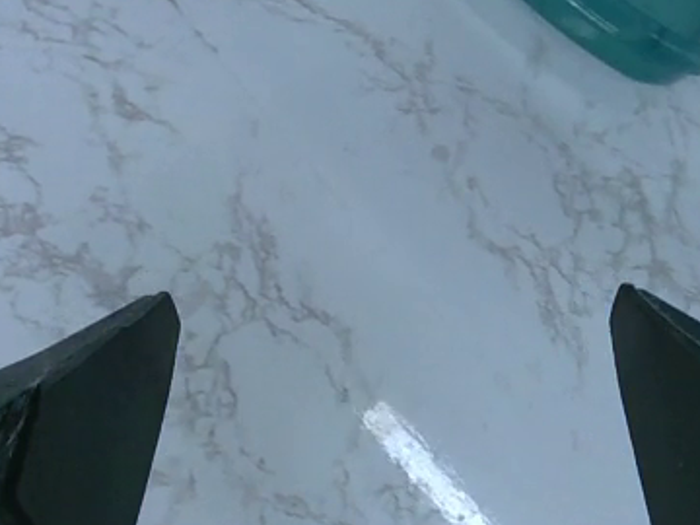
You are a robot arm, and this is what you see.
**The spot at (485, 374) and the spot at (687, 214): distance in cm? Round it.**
Around 21 centimetres.

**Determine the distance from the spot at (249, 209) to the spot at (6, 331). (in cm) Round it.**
Around 16 centimetres.

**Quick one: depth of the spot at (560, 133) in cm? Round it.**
Around 56 centimetres.

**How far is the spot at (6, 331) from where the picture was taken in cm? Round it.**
Around 44 centimetres.

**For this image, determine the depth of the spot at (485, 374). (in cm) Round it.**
Around 49 centimetres.

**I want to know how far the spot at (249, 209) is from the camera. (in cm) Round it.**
Around 49 centimetres.

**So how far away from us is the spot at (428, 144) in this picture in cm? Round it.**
Around 53 centimetres.

